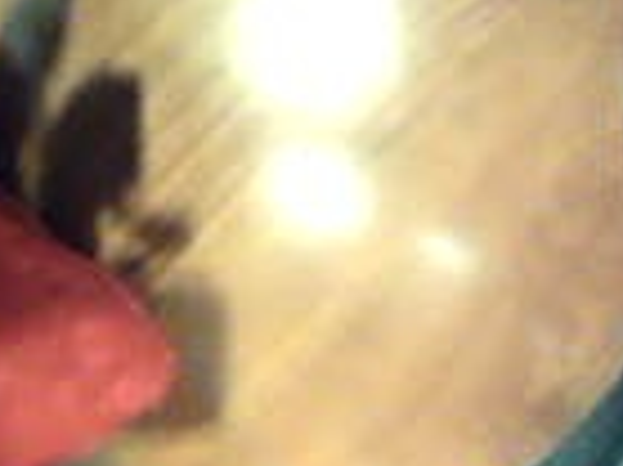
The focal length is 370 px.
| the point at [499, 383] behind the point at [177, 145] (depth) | 0.037 metres |
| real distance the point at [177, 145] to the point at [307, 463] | 0.103 metres |
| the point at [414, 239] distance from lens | 0.094 metres |
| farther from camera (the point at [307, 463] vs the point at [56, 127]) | The point at [307, 463] |
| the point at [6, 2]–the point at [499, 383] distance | 0.191 metres |
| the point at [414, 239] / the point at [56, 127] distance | 0.093 metres |
